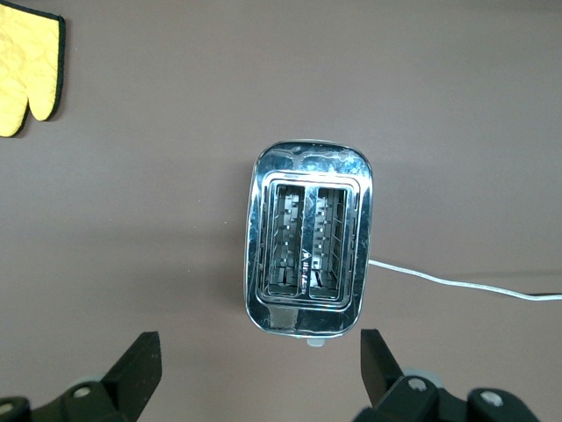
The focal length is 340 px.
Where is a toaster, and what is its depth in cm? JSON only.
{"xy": [309, 237], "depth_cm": 42.3}
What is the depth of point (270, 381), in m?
0.621
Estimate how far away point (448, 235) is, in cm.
59.3
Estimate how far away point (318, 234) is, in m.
0.490
